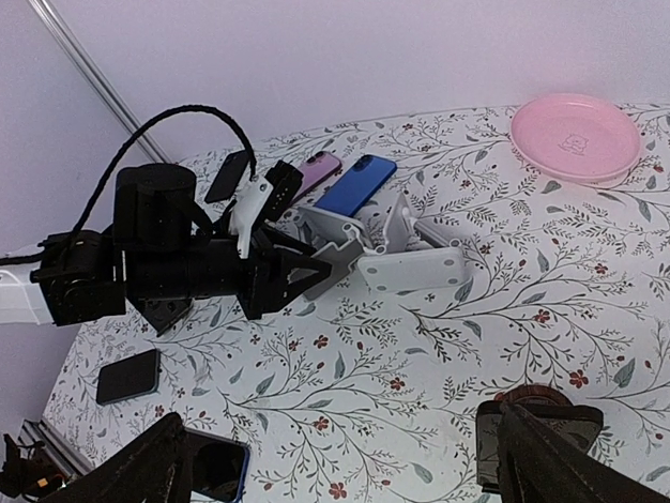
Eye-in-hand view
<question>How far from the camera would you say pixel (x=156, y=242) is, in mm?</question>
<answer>274 millimetres.</answer>
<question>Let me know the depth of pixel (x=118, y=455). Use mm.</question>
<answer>67 millimetres.</answer>
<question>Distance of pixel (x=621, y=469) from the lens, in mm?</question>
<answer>207 millimetres.</answer>
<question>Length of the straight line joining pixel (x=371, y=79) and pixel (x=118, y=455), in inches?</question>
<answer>24.6 inches.</answer>
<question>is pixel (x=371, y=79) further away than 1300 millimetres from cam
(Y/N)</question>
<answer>N.</answer>
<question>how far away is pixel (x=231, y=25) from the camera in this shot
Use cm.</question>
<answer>54.4 centimetres.</answer>
